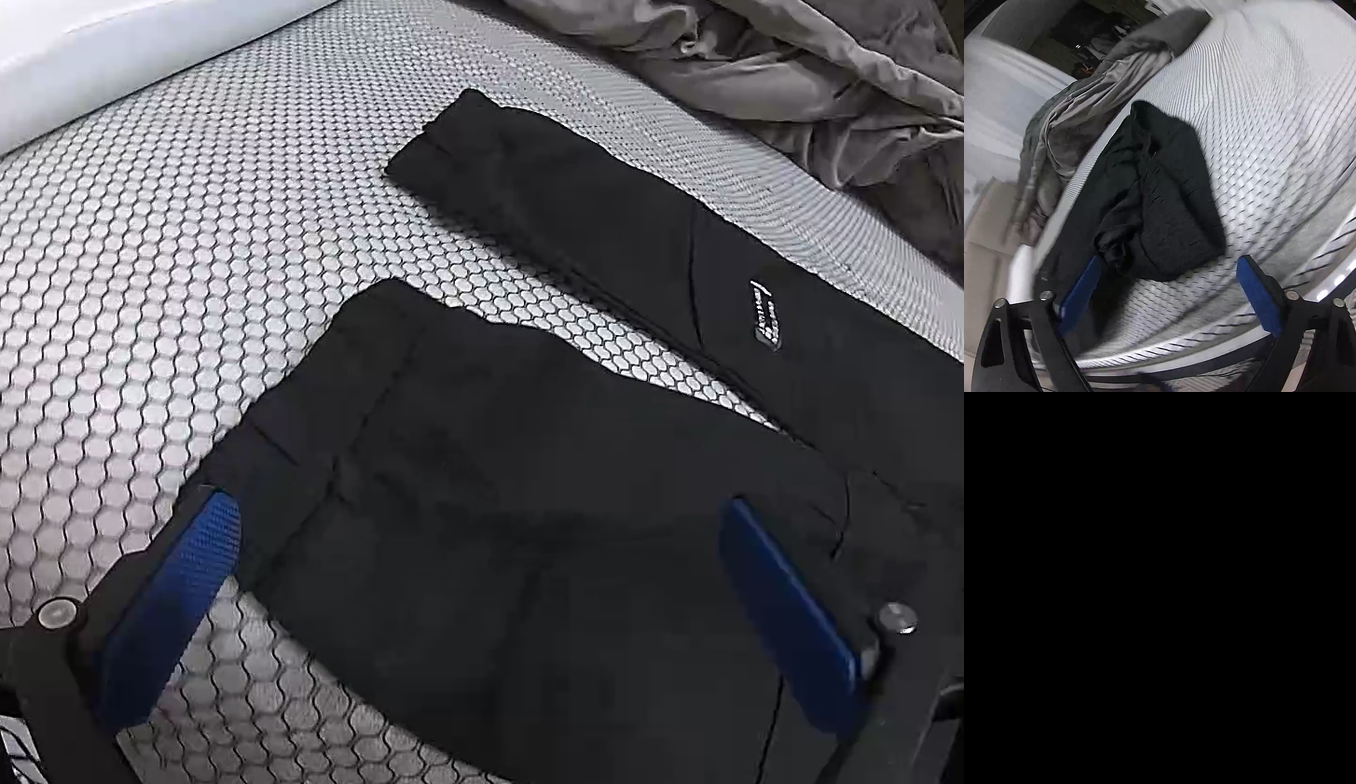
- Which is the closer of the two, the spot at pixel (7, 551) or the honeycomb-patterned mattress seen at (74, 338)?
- The spot at pixel (7, 551)
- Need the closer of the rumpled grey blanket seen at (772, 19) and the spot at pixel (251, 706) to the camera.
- The spot at pixel (251, 706)
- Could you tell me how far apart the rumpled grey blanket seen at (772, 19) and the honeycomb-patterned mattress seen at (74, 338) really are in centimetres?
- 71.9 centimeters
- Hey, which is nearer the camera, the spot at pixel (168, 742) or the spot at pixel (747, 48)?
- The spot at pixel (168, 742)
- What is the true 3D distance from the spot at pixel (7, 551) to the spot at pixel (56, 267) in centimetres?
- 13.1 centimeters
